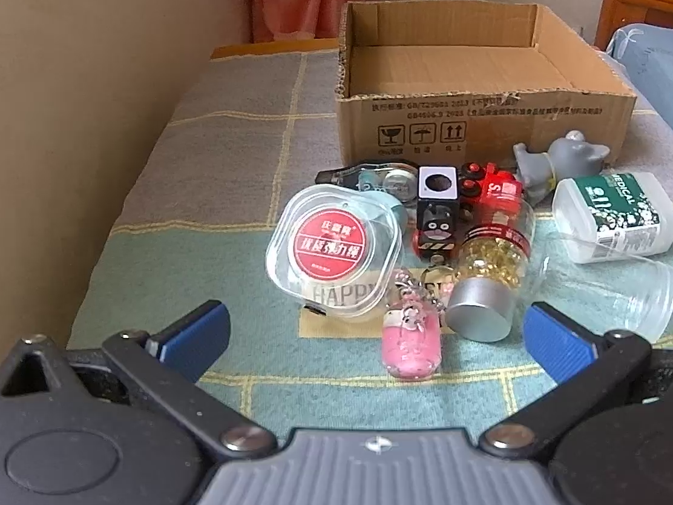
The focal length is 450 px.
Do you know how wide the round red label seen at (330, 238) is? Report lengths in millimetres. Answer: About 43 millimetres.
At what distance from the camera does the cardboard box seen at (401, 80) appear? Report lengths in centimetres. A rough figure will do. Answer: About 46 centimetres.
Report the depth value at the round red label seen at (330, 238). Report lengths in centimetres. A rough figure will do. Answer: About 26 centimetres.
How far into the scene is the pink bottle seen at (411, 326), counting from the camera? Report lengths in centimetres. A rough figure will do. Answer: About 24 centimetres.
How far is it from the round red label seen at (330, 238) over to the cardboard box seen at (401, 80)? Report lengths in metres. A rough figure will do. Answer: About 0.26 metres.
